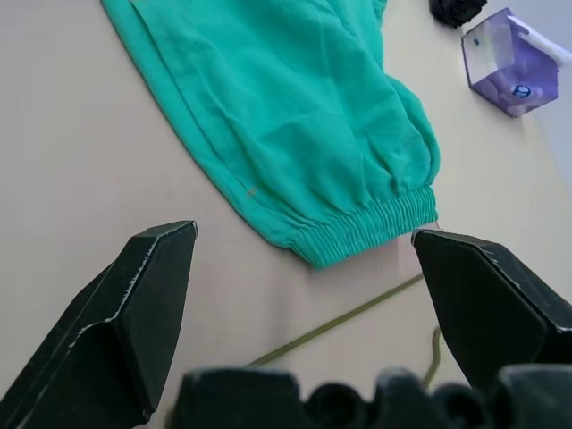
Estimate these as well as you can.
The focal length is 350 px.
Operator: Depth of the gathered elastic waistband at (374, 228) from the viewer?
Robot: 222 mm.
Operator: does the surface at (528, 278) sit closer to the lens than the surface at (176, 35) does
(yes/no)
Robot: Yes.
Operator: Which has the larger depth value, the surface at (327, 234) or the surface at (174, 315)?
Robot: The surface at (327, 234).
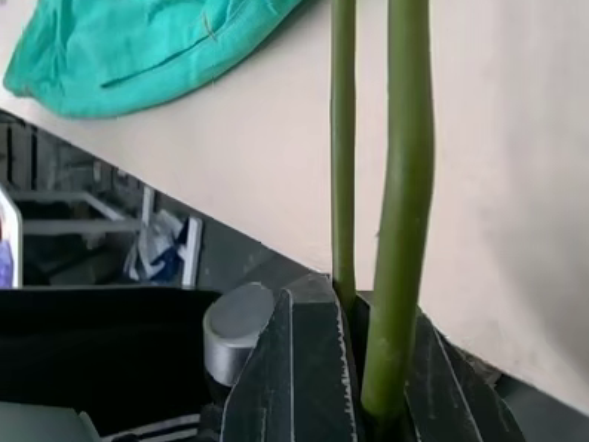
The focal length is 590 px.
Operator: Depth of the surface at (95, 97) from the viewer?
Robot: 318 mm.
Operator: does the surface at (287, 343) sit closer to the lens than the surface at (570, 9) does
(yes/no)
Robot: Yes.
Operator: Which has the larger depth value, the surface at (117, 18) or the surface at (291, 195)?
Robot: The surface at (117, 18).
